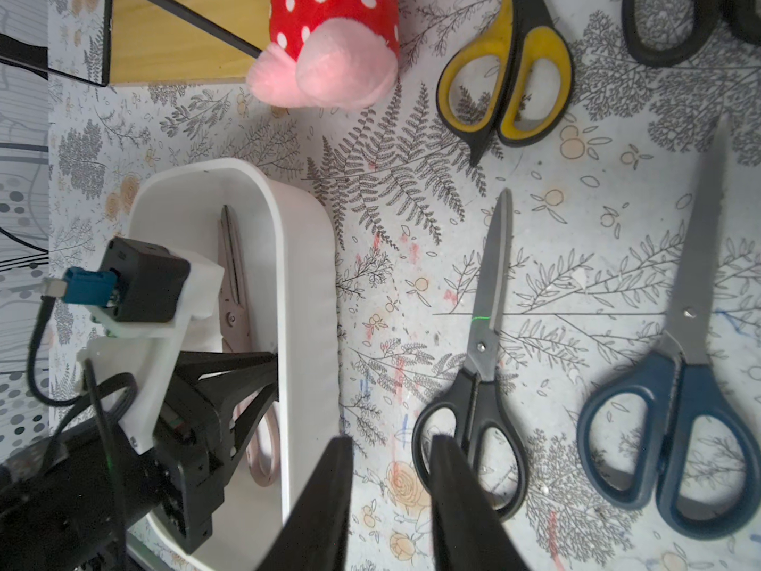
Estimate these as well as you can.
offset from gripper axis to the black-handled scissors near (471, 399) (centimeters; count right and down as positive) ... [4.5, 7.4]
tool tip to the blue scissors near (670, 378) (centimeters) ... 14.0
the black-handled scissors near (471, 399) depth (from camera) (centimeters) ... 20.4
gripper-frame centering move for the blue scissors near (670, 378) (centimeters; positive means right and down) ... [12.4, 3.1]
